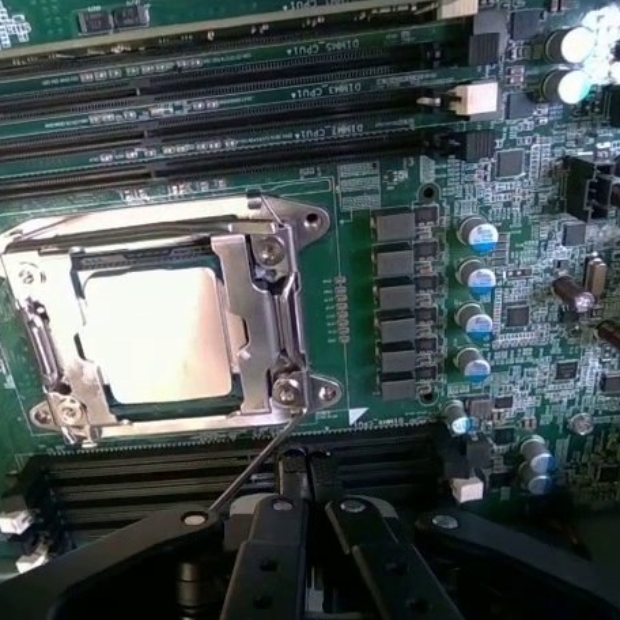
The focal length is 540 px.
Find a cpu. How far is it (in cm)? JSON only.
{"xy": [159, 333], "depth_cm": 15.6}
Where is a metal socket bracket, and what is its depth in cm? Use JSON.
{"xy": [271, 309], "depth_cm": 15.3}
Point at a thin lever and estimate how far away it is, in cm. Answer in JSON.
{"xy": [248, 471], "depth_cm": 17.6}
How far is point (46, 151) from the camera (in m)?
0.140
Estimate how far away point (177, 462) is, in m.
0.180
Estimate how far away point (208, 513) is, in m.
0.100
